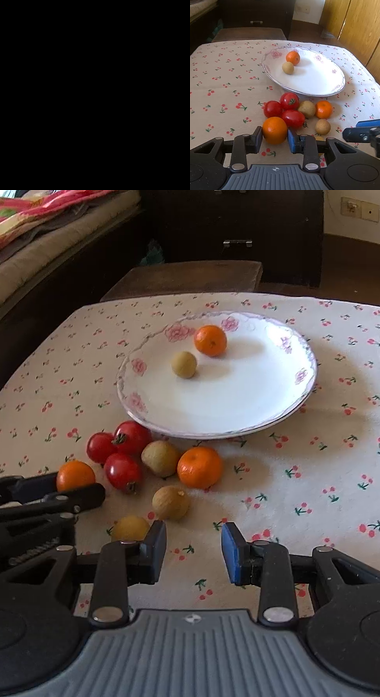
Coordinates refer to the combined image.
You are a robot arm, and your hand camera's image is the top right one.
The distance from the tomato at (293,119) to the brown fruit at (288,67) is 0.13 meters.
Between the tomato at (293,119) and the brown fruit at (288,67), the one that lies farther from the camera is the brown fruit.
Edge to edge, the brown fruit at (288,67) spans 0.03 meters.
